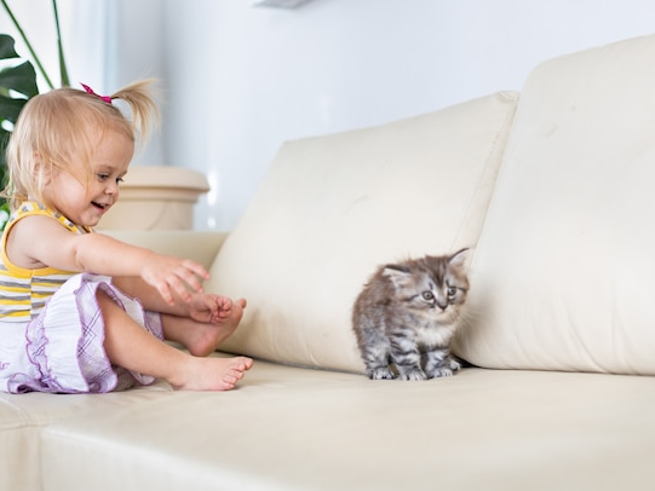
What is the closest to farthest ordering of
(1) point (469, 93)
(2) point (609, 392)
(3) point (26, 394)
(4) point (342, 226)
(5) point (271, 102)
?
(2) point (609, 392) → (3) point (26, 394) → (4) point (342, 226) → (1) point (469, 93) → (5) point (271, 102)

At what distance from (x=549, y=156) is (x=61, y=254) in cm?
84

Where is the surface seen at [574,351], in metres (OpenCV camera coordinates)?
(0.36, 0.15, 1.29)

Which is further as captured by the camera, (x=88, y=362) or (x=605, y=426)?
(x=88, y=362)

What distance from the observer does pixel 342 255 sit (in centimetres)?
169

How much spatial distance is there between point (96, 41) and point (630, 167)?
272cm

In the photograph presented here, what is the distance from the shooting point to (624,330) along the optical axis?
1.22 m

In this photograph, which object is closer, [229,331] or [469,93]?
[229,331]

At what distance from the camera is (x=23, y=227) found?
1586 mm

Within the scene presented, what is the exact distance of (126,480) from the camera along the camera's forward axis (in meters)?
1.02

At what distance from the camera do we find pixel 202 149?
3430 millimetres

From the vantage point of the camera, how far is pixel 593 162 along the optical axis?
1344 millimetres

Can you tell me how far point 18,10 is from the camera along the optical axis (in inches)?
133

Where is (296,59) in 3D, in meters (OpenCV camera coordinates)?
(-0.10, -0.60, 2.87)

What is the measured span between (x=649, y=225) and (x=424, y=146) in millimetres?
567

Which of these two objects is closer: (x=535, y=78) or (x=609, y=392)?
(x=609, y=392)

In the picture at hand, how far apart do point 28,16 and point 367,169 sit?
2155mm

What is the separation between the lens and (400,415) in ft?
3.34

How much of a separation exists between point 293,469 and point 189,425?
0.27 m

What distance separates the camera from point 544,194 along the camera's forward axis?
1.39 m

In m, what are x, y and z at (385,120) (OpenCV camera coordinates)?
(0.16, -0.35, 2.50)

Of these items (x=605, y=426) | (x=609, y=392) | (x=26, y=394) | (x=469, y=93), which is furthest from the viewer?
(x=469, y=93)

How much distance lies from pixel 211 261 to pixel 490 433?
140 centimetres
